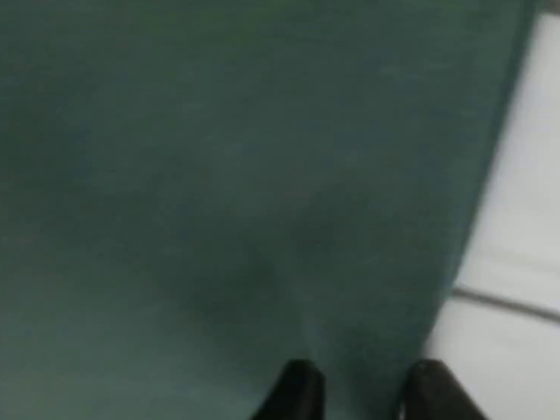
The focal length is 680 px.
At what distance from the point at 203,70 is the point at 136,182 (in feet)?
0.08

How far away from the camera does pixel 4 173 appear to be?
11.7 centimetres

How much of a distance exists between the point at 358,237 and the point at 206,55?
0.04 m

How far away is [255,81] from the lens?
0.324ft

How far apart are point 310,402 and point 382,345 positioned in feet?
0.09

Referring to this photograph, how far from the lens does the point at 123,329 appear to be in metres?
0.13

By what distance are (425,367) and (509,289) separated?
1.9cm

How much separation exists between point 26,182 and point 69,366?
43mm

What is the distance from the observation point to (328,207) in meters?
0.11

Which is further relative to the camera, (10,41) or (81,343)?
(81,343)

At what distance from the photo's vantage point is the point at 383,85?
95 millimetres

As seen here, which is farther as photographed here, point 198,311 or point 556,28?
point 198,311

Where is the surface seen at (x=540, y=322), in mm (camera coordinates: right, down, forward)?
(45, 19, 114)

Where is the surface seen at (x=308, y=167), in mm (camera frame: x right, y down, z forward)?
(4, -7, 104)

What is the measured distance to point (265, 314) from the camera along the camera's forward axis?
0.12m

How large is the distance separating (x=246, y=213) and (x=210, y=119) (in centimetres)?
1.7

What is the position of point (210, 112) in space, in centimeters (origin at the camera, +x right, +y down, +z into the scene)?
(-1.0, -1.4, 10.3)

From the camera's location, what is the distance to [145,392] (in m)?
0.14

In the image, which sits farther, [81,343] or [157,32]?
[81,343]

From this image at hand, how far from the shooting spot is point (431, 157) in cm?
9.9

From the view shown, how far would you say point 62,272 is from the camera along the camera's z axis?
0.417ft
